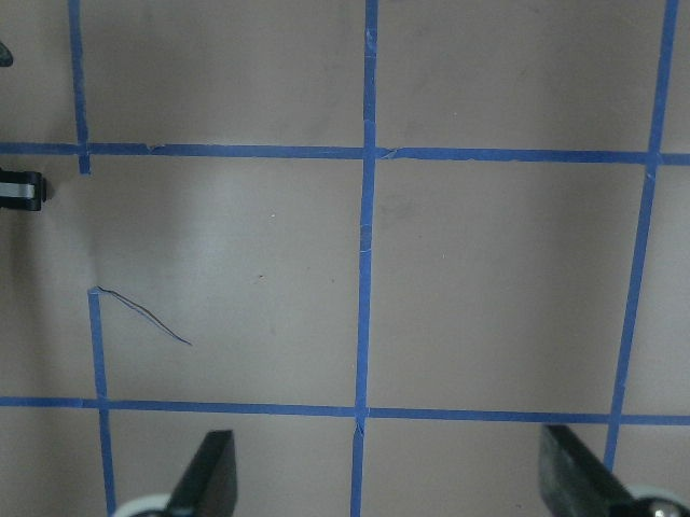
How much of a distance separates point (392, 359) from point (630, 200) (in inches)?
9.78

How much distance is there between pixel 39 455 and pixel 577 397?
0.522 m

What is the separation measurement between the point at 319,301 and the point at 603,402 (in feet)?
0.921

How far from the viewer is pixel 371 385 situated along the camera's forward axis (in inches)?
18.32

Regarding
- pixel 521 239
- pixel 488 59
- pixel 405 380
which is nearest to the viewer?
pixel 488 59

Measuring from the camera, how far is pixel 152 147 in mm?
425

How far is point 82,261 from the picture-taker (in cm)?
44.7

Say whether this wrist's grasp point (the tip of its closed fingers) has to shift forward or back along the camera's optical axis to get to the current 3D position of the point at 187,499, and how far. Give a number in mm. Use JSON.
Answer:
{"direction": "back", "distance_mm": 50}

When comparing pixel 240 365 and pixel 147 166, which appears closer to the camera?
pixel 147 166

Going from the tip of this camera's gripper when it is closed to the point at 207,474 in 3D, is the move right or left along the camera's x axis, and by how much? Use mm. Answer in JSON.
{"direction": "left", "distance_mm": 45}

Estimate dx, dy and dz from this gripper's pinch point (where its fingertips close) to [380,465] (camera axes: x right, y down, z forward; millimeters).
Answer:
(17, 144, 322)

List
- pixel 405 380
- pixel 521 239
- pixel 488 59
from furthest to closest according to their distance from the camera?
pixel 405 380, pixel 521 239, pixel 488 59

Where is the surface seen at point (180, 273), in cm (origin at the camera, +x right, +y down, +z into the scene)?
(-15.4, 1.6, 44.8)

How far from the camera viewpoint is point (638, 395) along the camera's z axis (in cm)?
46.1

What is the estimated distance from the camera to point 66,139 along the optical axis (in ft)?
1.397

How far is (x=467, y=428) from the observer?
472 millimetres

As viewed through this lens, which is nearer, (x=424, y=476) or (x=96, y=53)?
(x=96, y=53)

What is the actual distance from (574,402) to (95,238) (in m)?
0.462

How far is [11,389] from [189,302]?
0.199m

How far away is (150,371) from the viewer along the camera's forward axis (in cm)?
46.7

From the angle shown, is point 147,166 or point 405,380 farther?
point 405,380

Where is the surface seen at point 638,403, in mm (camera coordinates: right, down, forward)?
(268, 138, 463)

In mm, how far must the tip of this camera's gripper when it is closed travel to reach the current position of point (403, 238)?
289

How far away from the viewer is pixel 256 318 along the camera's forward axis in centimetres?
45.5

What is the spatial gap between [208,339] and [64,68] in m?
0.262

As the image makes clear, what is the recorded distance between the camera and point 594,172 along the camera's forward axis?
0.422 m

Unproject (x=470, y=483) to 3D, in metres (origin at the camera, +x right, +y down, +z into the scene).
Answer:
(0.116, 0.222, 0.483)
